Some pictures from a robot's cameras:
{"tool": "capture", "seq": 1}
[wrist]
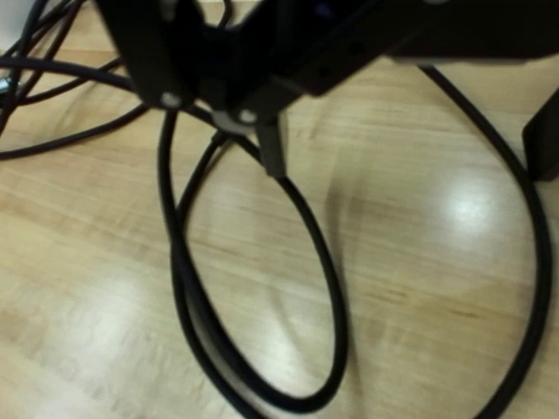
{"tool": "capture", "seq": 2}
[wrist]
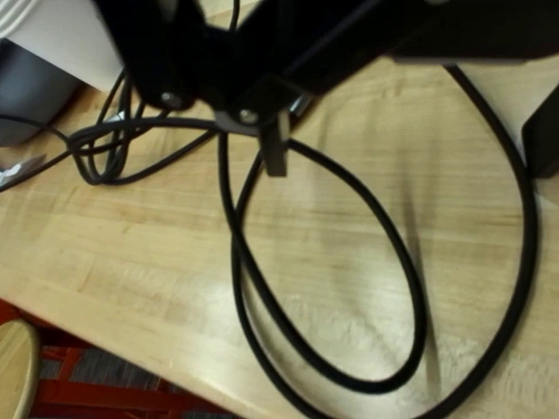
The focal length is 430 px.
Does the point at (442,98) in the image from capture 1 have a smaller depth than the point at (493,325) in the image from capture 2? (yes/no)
No.
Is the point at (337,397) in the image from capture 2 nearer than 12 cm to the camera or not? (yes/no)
No.
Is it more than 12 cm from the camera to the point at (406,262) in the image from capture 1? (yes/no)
Yes.
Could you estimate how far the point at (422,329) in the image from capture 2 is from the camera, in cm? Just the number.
15.9
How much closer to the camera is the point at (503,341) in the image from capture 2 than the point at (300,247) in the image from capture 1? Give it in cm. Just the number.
3.5
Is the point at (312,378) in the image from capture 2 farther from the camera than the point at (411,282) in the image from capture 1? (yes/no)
Yes.
